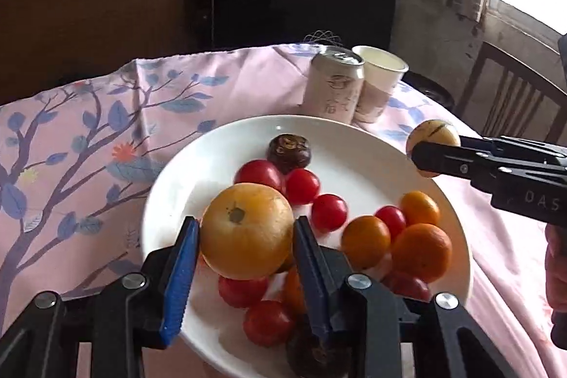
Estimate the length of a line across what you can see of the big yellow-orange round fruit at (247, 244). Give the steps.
Physical size ≈ 4.1 cm
Edge pixels: (247, 183), (247, 280)
Size in the image = 280 - 183 = 97 px
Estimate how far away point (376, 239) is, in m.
0.185
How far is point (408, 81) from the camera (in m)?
1.259
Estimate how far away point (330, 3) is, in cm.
108.5
